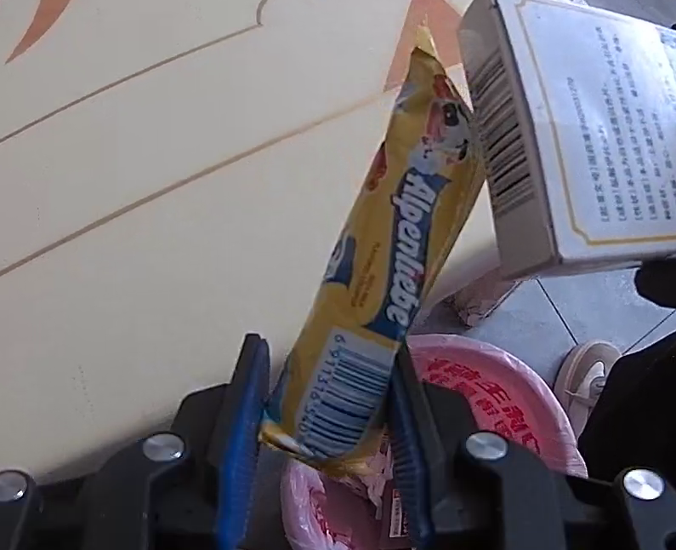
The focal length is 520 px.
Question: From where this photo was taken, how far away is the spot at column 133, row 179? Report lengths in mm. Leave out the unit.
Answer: 290

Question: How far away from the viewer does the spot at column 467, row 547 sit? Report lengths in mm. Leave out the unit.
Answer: 68

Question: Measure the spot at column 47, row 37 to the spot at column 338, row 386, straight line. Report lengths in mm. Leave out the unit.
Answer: 383

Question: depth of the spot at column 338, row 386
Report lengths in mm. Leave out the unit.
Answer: 106

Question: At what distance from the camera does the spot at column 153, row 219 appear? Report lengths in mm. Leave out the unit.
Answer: 281

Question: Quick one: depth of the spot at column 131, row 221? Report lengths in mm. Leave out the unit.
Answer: 279

